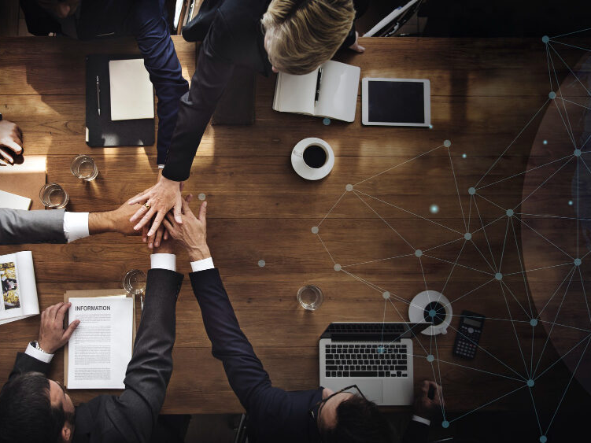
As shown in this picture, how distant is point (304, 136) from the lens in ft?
4.88

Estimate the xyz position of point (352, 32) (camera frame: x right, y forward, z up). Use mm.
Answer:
(196, 1393, 649)

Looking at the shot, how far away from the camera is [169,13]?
6.69 feet

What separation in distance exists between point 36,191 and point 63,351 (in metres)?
0.57

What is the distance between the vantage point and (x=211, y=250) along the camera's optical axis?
1.48m

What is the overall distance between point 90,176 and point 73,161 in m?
0.08

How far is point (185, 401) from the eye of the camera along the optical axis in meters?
1.46

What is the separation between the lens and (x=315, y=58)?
3.89ft

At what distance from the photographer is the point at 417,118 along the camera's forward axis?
146cm

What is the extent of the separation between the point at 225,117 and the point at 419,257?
86 centimetres

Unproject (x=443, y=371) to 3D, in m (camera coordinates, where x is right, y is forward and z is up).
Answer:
(0.52, 1.41, -0.53)

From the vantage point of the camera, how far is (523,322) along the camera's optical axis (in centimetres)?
140

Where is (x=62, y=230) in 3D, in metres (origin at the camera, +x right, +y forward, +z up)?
(-0.76, 1.40, -0.03)

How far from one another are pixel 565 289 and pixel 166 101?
1.54 meters

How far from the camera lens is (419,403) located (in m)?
1.39

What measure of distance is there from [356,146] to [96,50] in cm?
101

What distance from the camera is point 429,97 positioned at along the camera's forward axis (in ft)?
4.79

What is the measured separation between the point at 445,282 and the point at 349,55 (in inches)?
35.2
